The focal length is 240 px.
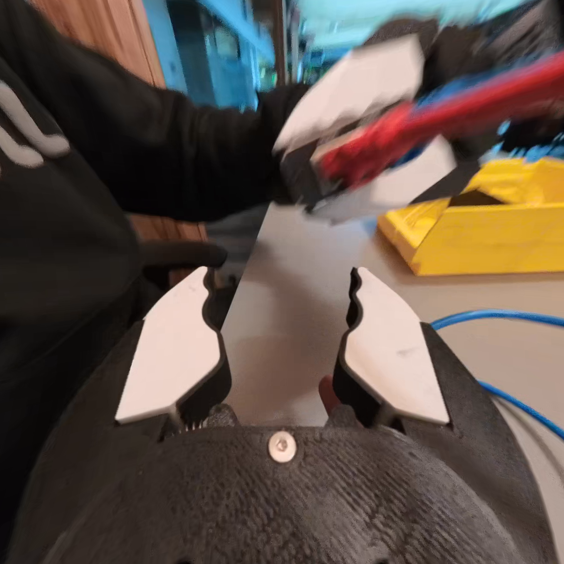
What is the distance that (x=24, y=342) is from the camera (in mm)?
172

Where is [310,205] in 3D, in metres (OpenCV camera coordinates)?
(0.013, -0.035, 0.107)

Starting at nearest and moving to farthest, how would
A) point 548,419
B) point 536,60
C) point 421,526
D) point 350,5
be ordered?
point 421,526 → point 536,60 → point 548,419 → point 350,5

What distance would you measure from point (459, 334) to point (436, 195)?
19.2 centimetres

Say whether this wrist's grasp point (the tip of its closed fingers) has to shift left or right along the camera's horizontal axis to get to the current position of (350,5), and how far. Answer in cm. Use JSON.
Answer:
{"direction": "right", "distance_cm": 129.9}

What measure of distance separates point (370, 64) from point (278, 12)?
18.120 ft

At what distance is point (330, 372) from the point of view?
225 millimetres

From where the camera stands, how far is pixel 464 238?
11.17 inches

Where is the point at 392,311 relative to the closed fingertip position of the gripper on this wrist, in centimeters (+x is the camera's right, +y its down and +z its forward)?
(4.3, 2.0, -5.2)

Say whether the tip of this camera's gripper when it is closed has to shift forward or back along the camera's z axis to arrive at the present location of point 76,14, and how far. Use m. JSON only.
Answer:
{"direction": "forward", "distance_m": 0.358}

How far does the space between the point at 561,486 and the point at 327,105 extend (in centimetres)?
26.7

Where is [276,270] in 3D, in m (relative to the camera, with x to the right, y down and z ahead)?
(-0.009, -0.017, 0.362)

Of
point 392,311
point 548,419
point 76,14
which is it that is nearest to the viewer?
point 392,311

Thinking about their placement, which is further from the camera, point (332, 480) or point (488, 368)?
point (488, 368)

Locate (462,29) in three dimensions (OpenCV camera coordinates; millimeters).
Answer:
(97, -136, 127)

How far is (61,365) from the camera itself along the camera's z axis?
0.194m

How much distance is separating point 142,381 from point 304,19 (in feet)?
22.979

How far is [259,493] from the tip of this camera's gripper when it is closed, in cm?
11.1

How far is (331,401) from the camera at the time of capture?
0.202m

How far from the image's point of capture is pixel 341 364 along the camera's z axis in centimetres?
7.2

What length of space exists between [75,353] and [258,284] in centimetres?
20.6

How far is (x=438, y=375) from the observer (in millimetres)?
69

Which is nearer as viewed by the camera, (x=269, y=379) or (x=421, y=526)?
(x=421, y=526)

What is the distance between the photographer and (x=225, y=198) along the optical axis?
1.039ft

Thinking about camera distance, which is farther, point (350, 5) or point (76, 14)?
point (350, 5)

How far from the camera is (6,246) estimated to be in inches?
6.91
